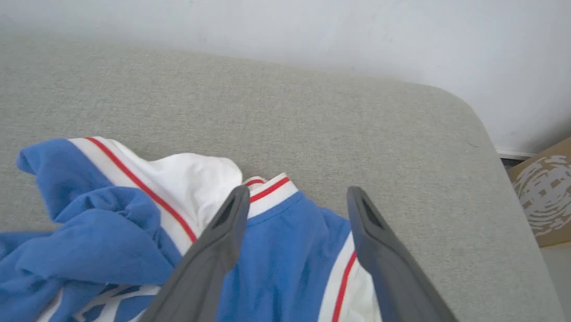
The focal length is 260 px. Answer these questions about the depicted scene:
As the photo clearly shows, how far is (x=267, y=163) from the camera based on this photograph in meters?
0.260

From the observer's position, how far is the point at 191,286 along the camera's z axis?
0.221ft

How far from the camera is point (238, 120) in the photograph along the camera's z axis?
0.284 m

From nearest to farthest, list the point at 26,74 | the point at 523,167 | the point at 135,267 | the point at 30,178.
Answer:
the point at 135,267, the point at 30,178, the point at 26,74, the point at 523,167

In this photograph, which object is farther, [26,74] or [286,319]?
[26,74]

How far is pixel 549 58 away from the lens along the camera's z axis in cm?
44.5

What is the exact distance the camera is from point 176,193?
7.76 inches

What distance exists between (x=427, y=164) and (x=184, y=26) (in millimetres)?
433

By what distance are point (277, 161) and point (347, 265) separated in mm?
118

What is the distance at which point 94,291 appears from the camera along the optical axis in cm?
15.2

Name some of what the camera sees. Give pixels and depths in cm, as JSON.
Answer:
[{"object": "brown cardboard box", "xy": [566, 199], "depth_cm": 53.5}]

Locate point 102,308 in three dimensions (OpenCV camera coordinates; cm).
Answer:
(-11.4, 9.2, 16.1)

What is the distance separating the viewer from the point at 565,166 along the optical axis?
1.769 feet

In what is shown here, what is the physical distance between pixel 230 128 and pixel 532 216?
78.5cm

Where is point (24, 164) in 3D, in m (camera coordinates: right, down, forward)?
(-0.194, 0.002, 0.193)

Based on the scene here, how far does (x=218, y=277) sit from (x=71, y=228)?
0.431 feet

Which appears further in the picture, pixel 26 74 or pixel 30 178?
pixel 26 74

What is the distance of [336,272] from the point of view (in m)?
0.200
